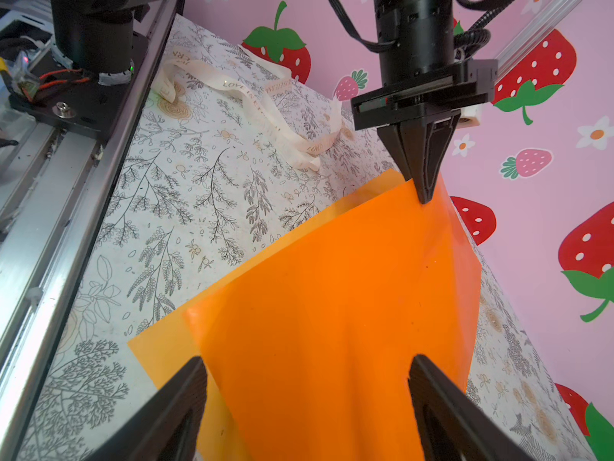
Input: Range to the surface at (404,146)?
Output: Roughly 215 mm.
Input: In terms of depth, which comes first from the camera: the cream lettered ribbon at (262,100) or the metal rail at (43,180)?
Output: The metal rail.
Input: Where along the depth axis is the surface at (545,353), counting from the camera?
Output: Roughly 519 mm.
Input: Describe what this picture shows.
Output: A black robot gripper holds a corner of an orange sheet lying on a plant-patterned surface, with a cream printed ribbon behind it, metal rails at the left, a pink strawberry-and-flower backdrop, and the camera's own two dark gripper fingers at the bottom.
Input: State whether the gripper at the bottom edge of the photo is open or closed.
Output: Open.
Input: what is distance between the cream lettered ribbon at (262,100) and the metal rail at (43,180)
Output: Roughly 299 mm.
